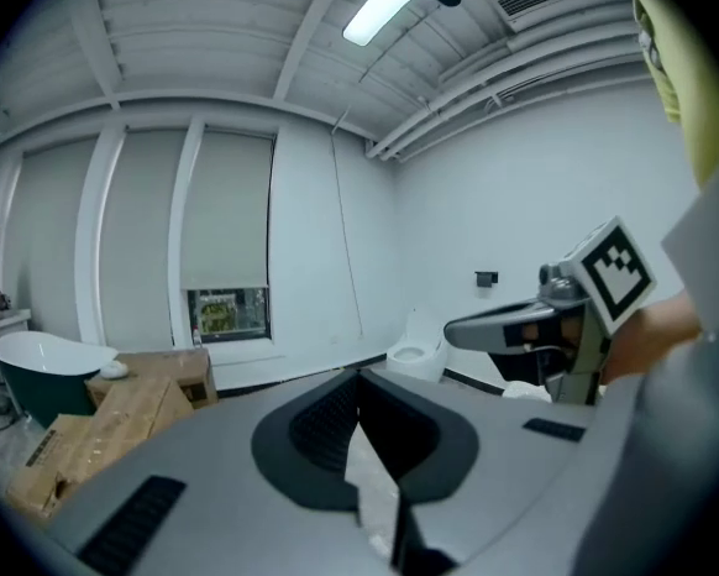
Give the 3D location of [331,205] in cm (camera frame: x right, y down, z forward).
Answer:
(-28.3, -84.8, 180.6)

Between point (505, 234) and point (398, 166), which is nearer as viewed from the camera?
point (505, 234)

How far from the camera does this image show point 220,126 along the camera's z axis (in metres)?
1.19

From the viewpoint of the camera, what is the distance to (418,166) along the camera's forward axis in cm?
193.6

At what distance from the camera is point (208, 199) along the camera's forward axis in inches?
49.16

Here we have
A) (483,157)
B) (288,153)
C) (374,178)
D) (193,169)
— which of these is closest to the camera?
(193,169)

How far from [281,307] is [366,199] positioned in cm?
149.6

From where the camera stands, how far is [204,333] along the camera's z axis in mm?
1454

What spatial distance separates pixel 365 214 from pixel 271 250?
1101 mm

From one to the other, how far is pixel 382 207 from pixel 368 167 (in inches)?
20.56

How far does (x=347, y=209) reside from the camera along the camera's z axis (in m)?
1.91

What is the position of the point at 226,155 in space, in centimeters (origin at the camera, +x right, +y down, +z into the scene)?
(-124.2, -124.5, 128.1)

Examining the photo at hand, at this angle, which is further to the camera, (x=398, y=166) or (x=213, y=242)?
(x=398, y=166)

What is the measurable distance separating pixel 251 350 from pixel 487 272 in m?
2.12

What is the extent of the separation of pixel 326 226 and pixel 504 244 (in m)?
1.63

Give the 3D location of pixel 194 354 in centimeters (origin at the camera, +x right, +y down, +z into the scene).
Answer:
(-112.9, 47.1, 99.4)

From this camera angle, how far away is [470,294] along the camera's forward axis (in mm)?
1615

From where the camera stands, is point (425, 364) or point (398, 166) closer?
point (425, 364)

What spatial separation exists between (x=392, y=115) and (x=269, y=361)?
2.89m

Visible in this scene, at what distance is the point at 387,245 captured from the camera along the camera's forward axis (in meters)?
2.20

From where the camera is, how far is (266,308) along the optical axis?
1749mm

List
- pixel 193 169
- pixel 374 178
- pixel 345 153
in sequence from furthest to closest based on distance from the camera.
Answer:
pixel 374 178, pixel 345 153, pixel 193 169

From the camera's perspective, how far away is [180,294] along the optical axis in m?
1.14
